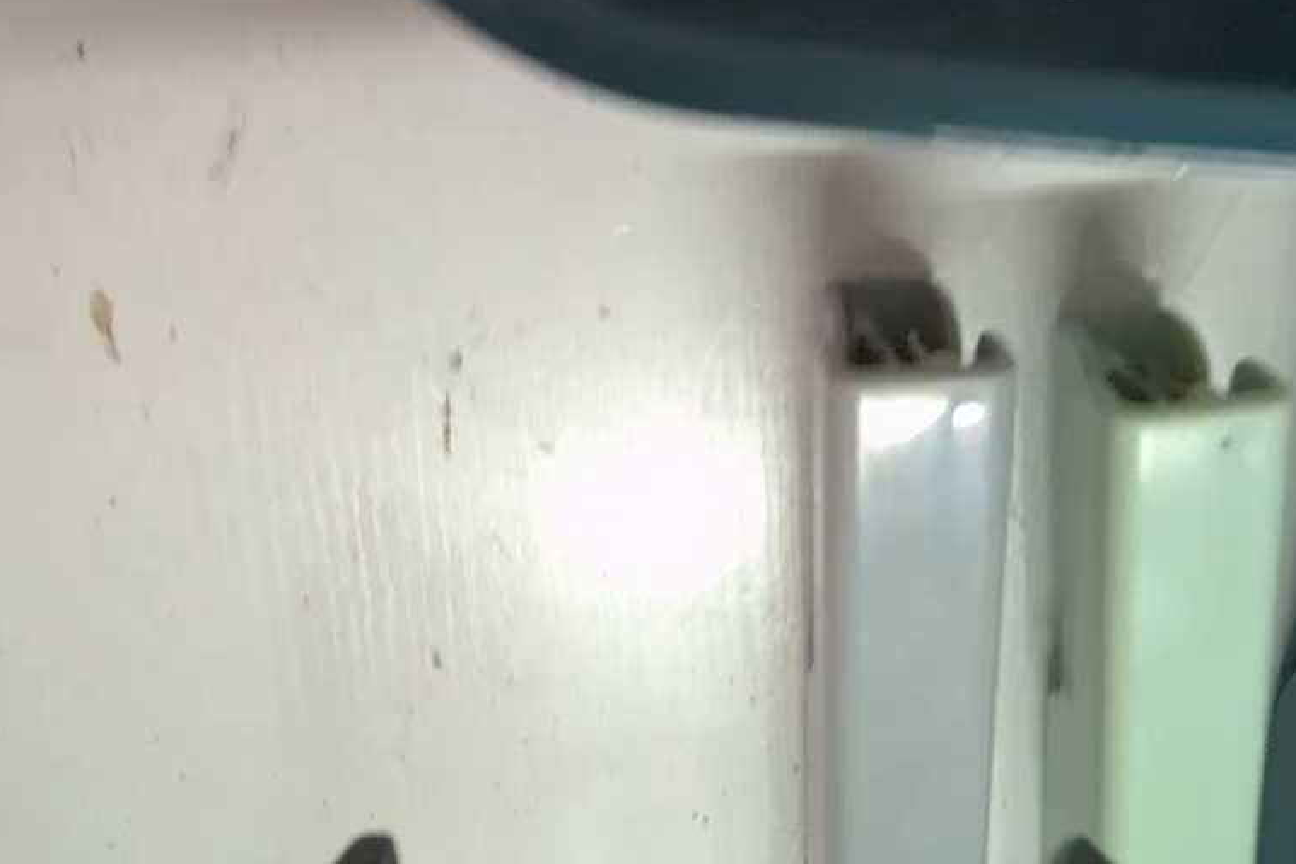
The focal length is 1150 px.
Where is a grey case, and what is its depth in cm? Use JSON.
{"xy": [905, 706], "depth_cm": 17.4}
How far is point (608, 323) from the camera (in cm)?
18.9
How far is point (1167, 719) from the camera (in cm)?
17.8
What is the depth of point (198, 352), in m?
0.187
